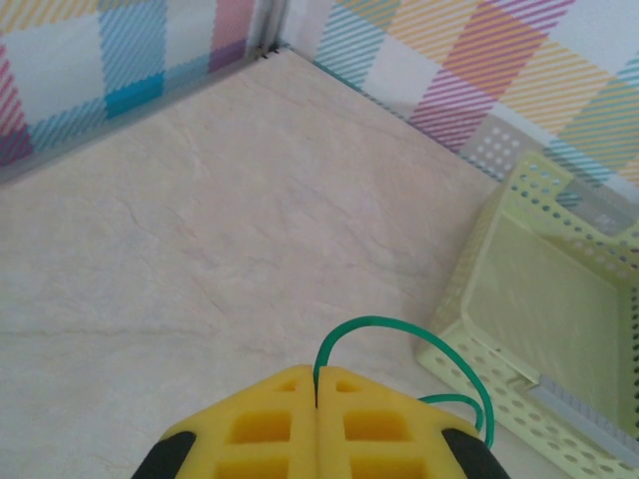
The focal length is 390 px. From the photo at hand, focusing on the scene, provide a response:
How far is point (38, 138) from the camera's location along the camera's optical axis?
1.231 ft

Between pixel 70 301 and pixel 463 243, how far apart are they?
37.7cm

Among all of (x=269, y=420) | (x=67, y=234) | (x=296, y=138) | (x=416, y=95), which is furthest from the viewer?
(x=416, y=95)

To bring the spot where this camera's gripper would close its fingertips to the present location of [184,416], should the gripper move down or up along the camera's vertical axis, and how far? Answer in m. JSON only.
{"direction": "down", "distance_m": 0.076}

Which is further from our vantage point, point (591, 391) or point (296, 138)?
point (296, 138)

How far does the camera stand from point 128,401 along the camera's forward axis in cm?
24.2

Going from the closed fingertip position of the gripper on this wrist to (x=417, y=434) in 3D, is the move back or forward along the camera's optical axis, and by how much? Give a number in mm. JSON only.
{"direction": "back", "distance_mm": 30}

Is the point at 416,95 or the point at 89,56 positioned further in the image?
the point at 416,95

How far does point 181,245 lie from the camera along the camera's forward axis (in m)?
0.320

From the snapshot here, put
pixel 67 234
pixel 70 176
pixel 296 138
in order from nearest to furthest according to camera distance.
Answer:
pixel 67 234 → pixel 70 176 → pixel 296 138

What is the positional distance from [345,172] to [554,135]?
28.7cm

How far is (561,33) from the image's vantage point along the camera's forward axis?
1.444 ft

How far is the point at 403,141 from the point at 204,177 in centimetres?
28.1

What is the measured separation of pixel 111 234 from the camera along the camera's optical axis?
1.005 ft

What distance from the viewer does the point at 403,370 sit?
12.45 inches

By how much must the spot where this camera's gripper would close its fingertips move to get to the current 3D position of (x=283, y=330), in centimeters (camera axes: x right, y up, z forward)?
(-2.5, -3.5, 21.1)

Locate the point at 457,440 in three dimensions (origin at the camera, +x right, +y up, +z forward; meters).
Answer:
(0.023, -0.031, 0.061)

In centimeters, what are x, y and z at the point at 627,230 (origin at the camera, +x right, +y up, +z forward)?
(35.0, 1.2, 43.3)

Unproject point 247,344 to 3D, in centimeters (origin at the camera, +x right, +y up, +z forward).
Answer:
(-4.9, -7.7, 28.8)

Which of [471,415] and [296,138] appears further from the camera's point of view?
[296,138]

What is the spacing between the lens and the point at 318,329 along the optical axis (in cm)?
31.4

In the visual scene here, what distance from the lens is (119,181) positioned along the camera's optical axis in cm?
33.9

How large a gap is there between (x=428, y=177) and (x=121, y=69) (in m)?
0.373

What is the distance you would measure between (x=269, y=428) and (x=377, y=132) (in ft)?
1.597

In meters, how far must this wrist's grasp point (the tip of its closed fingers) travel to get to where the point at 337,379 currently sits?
0.012

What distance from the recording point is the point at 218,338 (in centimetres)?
28.4

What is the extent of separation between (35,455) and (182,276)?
13.8cm
